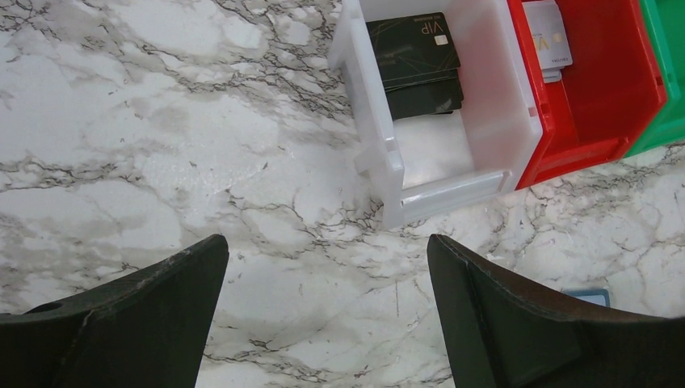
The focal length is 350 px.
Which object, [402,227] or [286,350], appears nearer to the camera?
[286,350]

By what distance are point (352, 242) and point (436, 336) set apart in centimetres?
11.2

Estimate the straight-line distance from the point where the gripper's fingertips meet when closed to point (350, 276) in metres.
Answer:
0.151

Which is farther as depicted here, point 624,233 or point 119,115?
point 624,233

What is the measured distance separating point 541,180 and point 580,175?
0.279 ft

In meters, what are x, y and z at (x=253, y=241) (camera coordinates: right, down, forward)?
(-0.074, 0.034, 0.278)

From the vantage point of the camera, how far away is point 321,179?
29.3 centimetres

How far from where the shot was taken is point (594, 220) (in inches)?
13.69

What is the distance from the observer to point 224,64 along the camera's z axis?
0.282 m

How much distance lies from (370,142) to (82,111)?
0.216 metres

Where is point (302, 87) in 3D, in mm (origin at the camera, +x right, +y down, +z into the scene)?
(-37, -93, 294)

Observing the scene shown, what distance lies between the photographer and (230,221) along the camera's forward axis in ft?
0.904

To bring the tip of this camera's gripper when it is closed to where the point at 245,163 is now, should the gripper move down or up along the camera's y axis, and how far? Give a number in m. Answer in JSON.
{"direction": "up", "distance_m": 0.047}

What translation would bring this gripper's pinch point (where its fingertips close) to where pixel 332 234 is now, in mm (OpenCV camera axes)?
(-4, 11, 143)

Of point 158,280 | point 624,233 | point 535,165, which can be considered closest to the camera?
point 158,280

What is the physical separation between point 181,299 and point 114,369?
0.031 meters

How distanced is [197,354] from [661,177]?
46.8cm

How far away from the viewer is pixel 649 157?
0.368 m

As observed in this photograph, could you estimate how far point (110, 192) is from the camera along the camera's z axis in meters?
0.259

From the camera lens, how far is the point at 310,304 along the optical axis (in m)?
0.284

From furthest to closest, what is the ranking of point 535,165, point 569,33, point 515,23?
point 569,33 → point 535,165 → point 515,23

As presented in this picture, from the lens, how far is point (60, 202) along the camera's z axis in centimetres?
25.2

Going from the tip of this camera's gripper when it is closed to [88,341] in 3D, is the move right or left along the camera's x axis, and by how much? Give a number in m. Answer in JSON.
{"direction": "left", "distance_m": 0.042}

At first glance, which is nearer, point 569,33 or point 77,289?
point 77,289

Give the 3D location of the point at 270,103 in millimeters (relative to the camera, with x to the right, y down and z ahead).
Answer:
(-63, -78, 288)

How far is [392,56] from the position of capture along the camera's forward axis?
0.291 metres

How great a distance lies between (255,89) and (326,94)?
0.059 m
